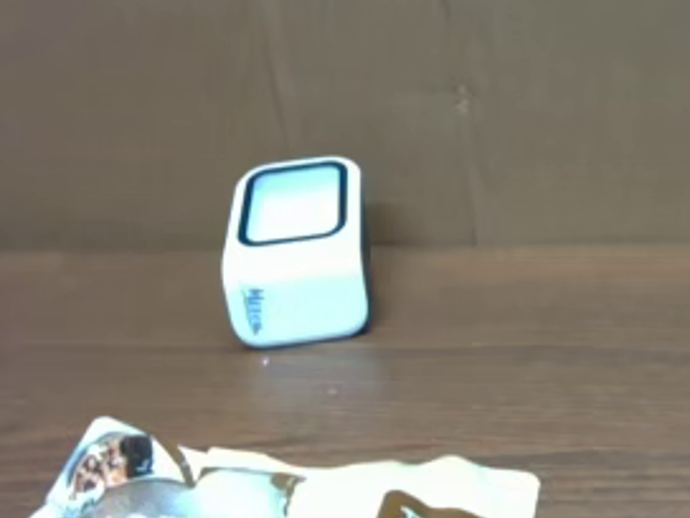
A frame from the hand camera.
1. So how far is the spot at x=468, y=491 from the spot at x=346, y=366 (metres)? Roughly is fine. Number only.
0.16
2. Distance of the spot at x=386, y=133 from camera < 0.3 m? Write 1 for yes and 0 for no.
0
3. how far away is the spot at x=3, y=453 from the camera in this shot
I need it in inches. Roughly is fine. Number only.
20
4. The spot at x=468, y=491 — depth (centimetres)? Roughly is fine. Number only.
37
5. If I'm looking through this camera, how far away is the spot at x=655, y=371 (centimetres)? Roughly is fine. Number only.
44
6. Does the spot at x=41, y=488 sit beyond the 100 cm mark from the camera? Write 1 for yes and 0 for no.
0
